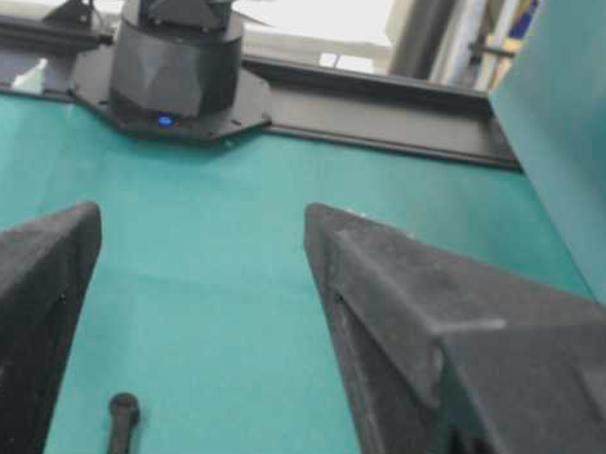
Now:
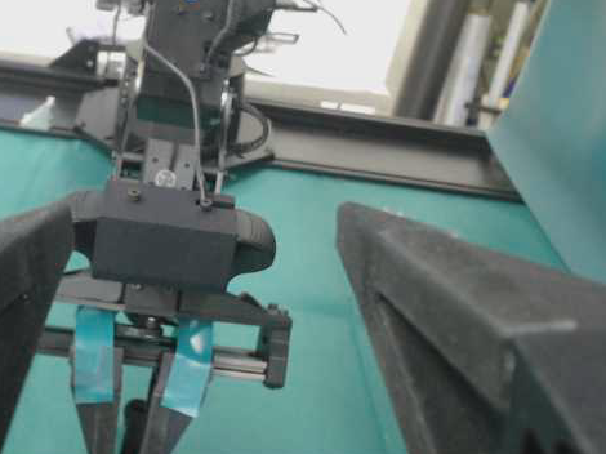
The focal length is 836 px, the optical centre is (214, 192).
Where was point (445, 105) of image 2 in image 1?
[448, 44]
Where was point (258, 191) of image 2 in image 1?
[255, 161]
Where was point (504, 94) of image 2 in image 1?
[510, 34]
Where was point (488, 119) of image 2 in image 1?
[491, 60]
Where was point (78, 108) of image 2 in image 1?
[71, 69]
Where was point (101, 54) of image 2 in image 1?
[96, 5]
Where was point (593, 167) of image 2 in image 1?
[596, 142]
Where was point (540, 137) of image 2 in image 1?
[543, 105]
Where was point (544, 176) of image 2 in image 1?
[545, 146]
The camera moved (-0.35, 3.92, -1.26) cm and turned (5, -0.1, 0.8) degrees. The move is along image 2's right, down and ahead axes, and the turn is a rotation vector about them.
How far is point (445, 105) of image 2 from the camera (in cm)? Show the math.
Same point in image 1: (448, 44)
Lens distortion: small
Corrected for the turn = (448, 44) rotated by (-5, 0.1, -0.8) degrees = (445, 115)
Shift in y = 115 - 105 = 10 px
Pixels from centre = 115 - 192 = -77 px
Depth = (focal length * move down - pixels from centre * move ahead) / shift = (836 * 3.92 - (-77) * (-1.26)) / 10 = (3277.12 - 97.02) / 10 = 3180.1 / 10 = 318.0 cm
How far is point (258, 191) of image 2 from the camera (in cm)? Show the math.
Same point in image 1: (255, 161)
Lens distortion: small
Corrected for the turn = (255, 161) rotated by (-5, 0.1, -0.8) degrees = (257, 233)
Shift in y = 233 - 191 = 42 px
Pixels from centre = 233 - 192 = 41 px
Depth = (focal length * move down - pixels from centre * move ahead) / shift = (836 * 3.92 - 41 * (-1.26)) / 42 = (3277.12 - (-51.66)) / 42 = 3328.78 / 42 = 79.3 cm
